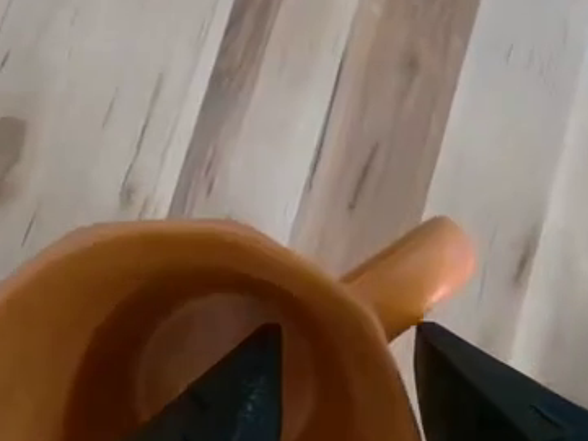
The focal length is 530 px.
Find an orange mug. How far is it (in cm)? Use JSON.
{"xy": [88, 337], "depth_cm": 12.2}
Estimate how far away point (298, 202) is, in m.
0.190
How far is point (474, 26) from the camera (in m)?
0.196
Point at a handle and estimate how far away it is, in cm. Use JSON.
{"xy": [421, 267], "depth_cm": 11.1}
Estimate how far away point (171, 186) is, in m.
0.189
